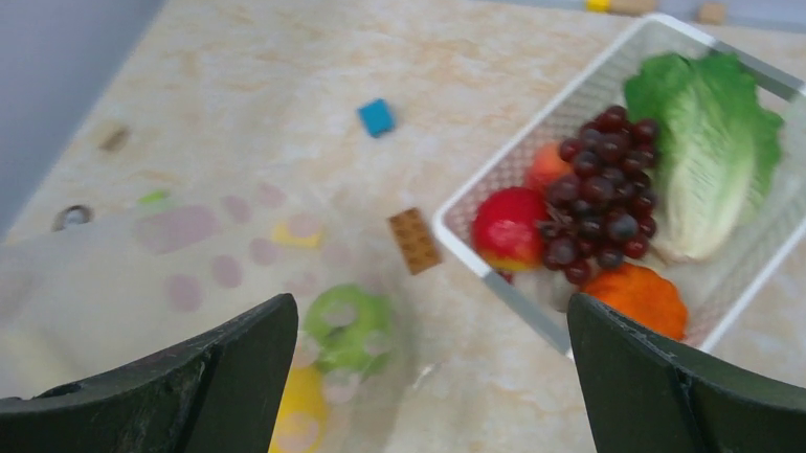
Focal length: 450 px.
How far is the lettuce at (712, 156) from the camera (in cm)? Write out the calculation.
True size ≈ 14.4 cm
Opposite edges: (694, 59), (728, 235)
Size in pixels = sqrt((728 - 694)^2 + (235 - 59)^2) = 179 px
Distance = focal length * true size / size in pixels = 450 * 14.4 / 179 = 36.2 cm
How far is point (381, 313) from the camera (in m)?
0.355
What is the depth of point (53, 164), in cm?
55.9
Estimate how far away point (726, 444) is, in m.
0.068
